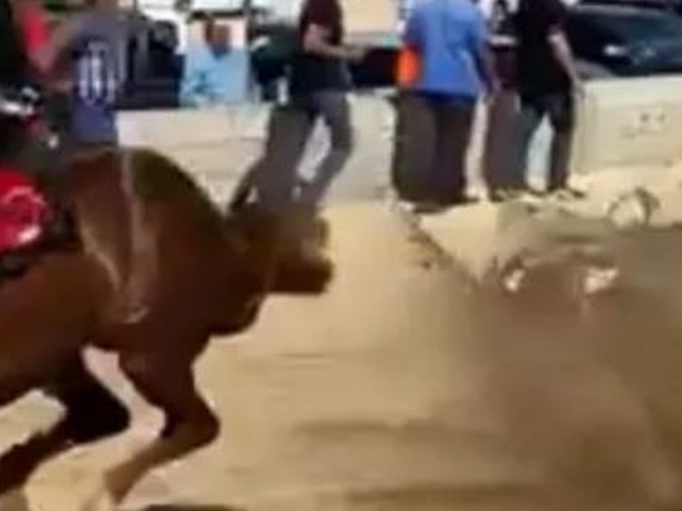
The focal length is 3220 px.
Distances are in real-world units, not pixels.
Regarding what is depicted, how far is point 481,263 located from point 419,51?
7543mm

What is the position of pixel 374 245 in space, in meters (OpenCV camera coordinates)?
(0.21, -0.06, 20.65)

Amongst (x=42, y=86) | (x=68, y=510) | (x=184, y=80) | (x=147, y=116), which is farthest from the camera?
(x=184, y=80)

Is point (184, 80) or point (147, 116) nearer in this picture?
point (147, 116)

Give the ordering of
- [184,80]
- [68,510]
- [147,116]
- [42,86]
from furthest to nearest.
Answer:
1. [184,80]
2. [147,116]
3. [68,510]
4. [42,86]

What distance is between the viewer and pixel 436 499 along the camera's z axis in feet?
38.0

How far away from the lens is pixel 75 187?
9.39m

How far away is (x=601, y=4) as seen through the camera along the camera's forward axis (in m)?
35.8

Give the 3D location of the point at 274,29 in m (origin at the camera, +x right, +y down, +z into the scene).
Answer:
(-0.64, -2.19, 31.34)

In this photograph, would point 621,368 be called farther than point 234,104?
No

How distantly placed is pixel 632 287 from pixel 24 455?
294 cm

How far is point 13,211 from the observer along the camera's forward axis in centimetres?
890

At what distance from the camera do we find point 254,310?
1043cm

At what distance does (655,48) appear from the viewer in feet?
104

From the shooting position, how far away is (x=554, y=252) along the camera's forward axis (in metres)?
12.4

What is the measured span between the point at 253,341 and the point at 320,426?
2964mm

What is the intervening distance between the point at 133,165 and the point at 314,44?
1241 cm

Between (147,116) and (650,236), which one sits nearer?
(650,236)

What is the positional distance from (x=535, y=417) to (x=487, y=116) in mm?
11693

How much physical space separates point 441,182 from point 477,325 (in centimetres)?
1018

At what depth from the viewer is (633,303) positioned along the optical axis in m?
12.0

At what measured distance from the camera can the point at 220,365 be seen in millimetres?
15724

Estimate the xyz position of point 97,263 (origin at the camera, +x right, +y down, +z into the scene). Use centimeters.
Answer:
(-71, 2, 941)
